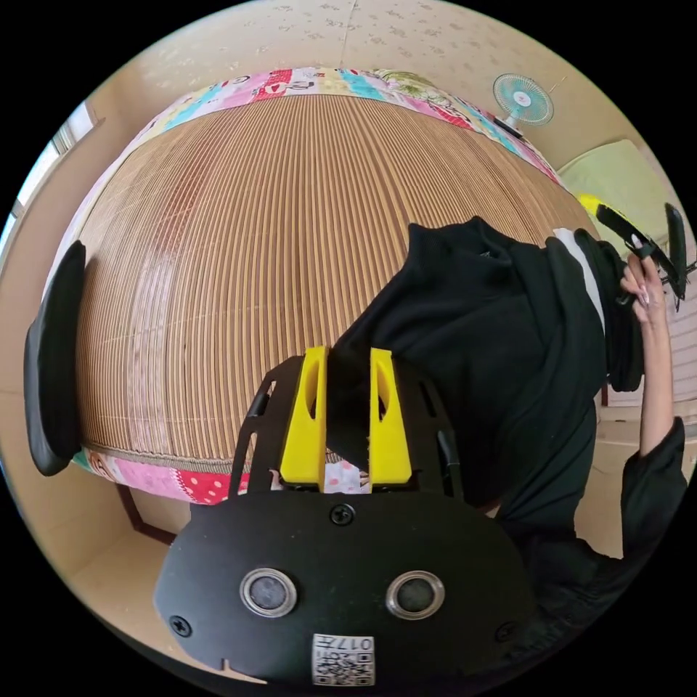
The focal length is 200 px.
If you measured from the camera, would point (382, 173) or point (324, 309) be closer? Tell me briefly. Answer: Point (324, 309).
If you measured from the camera, would point (398, 266) or point (417, 461) be closer? Tell me briefly. Answer: Point (417, 461).
How far away does point (335, 297) sit from the point where this was shot? Answer in a sentence. Answer: Its depth is about 7.5 inches.
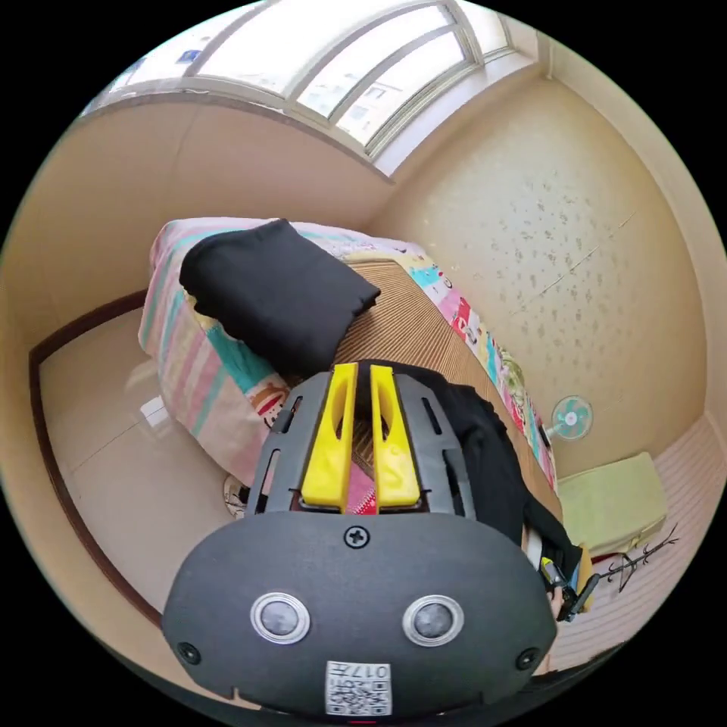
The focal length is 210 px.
If you measured from the camera, would point (510, 218) or point (460, 527) be closer? Tell me briefly. Answer: Point (460, 527).
If you measured from the camera, would point (441, 547) or point (463, 297) be closer? Tell me briefly. Answer: Point (441, 547).
How far away does point (382, 231) sit from the point where this was shot? Answer in a sentence. Answer: Its depth is about 61.5 inches.
